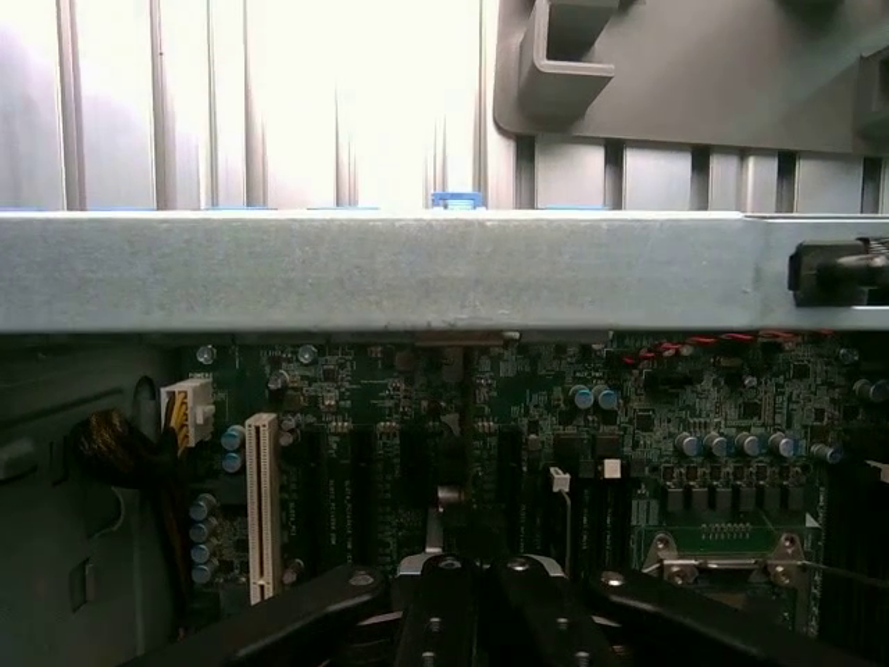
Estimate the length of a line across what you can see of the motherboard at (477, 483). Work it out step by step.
Physical span: about 27.2 cm
Edges: (190, 483), (825, 483)
Span in pixels = 825 - 190 = 635 px
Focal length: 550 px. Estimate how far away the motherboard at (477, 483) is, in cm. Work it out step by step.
Depth = focal length * physical span / span in pixels = 550 * 27.2 / 635 = 23.6 cm
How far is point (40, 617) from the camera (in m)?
0.15
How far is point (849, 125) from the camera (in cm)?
23.9
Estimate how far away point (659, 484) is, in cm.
23.3
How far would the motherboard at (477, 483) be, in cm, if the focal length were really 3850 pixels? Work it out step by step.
Depth = focal length * physical span / span in pixels = 3850 * 27.2 / 635 = 164.9 cm
